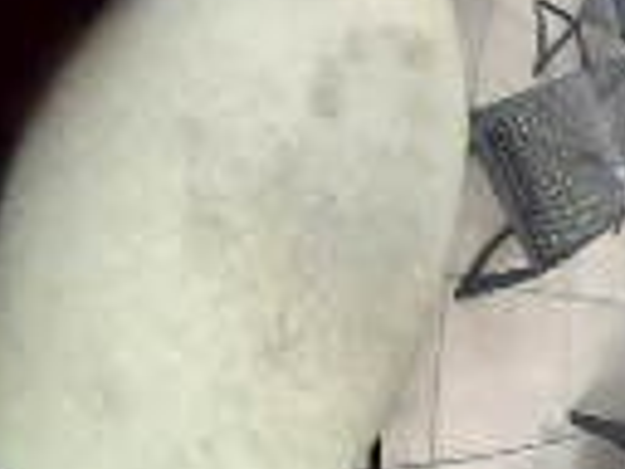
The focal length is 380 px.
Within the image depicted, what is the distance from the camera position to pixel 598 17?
1.037 metres

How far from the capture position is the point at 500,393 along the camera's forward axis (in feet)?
3.676

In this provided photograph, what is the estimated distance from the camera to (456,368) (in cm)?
109.7

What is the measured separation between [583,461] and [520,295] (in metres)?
0.869

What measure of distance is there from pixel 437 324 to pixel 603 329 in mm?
877

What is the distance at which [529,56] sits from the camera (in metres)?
1.375

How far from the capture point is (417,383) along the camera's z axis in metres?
1.063

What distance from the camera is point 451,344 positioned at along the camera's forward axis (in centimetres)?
110.1

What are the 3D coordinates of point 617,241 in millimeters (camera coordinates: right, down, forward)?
(1366, 46, 1337)

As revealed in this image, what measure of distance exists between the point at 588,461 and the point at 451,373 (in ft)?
2.989

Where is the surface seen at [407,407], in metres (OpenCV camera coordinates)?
(0.243, 0.515, 1.050)

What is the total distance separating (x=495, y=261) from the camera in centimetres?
118.0

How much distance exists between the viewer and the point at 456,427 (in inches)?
42.38

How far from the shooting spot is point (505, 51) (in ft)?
4.410

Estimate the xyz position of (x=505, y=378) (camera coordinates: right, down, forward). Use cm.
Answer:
(61.6, 51.5, 113.4)
